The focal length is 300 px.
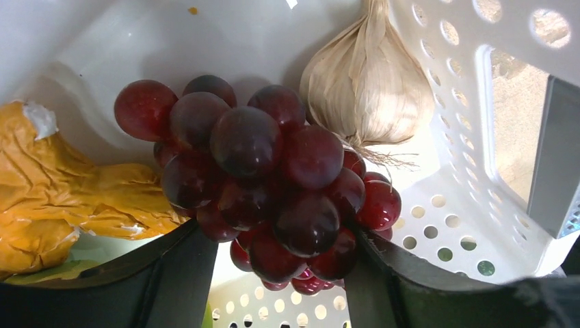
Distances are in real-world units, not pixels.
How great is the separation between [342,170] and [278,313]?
161mm

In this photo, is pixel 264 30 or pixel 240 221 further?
pixel 264 30

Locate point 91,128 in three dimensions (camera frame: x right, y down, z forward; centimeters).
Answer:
(-8.3, -1.5, 12.0)

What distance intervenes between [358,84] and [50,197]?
0.376ft

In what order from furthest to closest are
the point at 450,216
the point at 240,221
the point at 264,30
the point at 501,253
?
the point at 450,216
the point at 501,253
the point at 264,30
the point at 240,221

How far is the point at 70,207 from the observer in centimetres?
10.9

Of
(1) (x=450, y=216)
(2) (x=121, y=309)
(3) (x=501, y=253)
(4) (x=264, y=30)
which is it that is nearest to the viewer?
(2) (x=121, y=309)

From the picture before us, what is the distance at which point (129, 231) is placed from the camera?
0.138 m

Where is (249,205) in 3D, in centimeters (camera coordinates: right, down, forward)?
(-1.3, 1.2, 8.7)

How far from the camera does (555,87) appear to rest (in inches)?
2.63

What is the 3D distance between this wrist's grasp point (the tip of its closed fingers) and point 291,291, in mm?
98

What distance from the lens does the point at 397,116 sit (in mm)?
100

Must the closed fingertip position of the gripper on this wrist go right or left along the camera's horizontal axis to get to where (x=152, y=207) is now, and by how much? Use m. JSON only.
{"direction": "left", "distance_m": 0.055}

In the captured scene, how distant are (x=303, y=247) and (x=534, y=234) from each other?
0.112 metres

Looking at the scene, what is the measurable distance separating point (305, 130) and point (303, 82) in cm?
3.4

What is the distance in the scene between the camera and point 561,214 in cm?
10.0

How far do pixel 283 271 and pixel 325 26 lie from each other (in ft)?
0.304

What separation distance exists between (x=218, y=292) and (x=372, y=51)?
8.94 inches

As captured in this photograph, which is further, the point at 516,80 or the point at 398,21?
the point at 516,80

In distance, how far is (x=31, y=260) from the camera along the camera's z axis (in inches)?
4.88

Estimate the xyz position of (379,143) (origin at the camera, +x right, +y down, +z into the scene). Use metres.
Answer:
(0.032, -0.008, 0.111)

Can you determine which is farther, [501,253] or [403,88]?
[501,253]

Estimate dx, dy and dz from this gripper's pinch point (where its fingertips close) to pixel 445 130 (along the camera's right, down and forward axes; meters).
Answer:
(0.087, -0.043, 0.006)

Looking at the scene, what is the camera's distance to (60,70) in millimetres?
102

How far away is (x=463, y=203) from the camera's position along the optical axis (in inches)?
7.28

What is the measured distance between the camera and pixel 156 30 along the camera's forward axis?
0.101 meters

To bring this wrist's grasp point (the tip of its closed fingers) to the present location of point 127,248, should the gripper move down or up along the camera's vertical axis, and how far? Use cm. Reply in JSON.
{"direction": "down", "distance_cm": 2.3}
